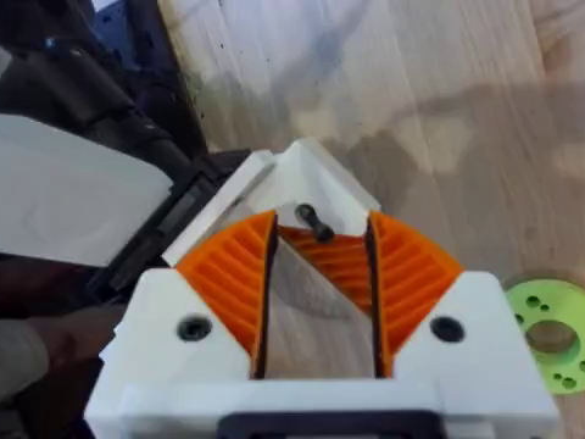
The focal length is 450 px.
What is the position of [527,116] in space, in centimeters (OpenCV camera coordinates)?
(17.0, -7.5, 31.7)

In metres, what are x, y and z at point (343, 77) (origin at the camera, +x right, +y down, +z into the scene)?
(0.041, -0.116, 0.362)

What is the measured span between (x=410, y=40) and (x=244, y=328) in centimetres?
29.0

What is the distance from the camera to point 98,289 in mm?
245

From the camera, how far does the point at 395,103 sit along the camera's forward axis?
351 millimetres

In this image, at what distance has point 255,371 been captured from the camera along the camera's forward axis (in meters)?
0.113

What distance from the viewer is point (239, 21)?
1.264ft

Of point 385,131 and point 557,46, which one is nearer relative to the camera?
point 557,46

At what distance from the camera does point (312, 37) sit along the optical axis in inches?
14.35

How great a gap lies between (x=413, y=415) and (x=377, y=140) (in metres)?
0.292

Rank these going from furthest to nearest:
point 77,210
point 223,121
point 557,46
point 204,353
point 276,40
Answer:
point 223,121, point 276,40, point 557,46, point 77,210, point 204,353

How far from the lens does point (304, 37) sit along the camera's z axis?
367 millimetres

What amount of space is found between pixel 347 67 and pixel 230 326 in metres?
0.288

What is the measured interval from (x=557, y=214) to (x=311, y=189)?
0.222 metres

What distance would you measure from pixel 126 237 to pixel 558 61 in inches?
11.93

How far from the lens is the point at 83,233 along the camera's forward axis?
8.29 inches

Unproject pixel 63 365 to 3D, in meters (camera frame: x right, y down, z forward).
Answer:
(-0.572, 0.365, 1.143)

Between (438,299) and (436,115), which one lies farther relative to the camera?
(436,115)

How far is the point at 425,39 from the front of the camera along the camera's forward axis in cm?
33.2

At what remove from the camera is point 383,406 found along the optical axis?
0.096m

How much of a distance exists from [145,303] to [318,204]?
0.099 m

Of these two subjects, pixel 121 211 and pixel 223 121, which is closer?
pixel 121 211

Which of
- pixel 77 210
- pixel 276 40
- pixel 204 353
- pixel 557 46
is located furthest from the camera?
pixel 276 40
